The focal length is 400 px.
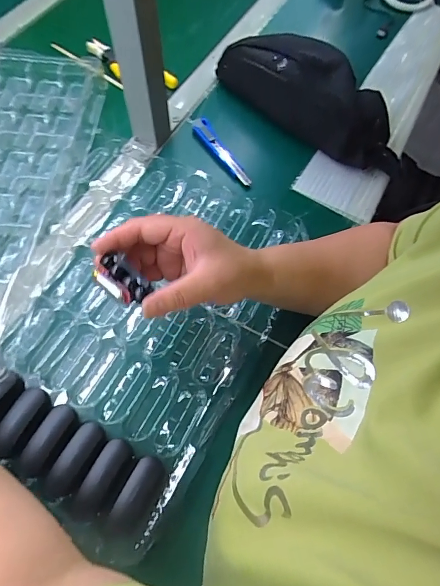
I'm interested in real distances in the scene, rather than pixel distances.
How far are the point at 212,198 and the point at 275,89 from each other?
178 mm

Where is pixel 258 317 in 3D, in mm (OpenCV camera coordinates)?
(43, 27, 444)

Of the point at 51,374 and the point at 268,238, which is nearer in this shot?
the point at 51,374

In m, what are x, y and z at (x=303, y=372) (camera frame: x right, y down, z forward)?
(0.065, 0.062, 0.310)

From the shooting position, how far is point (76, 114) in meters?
0.547

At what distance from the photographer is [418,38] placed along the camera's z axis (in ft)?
2.208

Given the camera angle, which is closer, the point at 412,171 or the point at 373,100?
the point at 373,100

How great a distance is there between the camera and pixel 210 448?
391 mm

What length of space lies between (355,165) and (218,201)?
0.635ft

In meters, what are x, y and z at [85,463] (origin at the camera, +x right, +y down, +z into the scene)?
(-0.119, 0.151, 0.350)

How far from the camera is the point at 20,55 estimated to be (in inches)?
21.47

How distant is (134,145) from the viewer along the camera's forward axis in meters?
0.537

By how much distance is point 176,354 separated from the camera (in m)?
0.431

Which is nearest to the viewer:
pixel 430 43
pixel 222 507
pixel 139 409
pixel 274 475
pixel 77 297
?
pixel 274 475

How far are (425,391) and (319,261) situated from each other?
0.623 feet

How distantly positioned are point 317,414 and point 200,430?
0.150 metres

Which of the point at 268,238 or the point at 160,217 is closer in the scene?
the point at 160,217

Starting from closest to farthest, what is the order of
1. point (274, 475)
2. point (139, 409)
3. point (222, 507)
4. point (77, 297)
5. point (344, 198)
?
1. point (274, 475)
2. point (222, 507)
3. point (139, 409)
4. point (77, 297)
5. point (344, 198)

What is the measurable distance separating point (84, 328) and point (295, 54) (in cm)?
44.1

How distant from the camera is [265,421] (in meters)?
0.312

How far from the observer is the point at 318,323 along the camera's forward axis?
329 mm

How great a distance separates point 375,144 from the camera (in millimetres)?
526

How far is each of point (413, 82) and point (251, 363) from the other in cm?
52.8
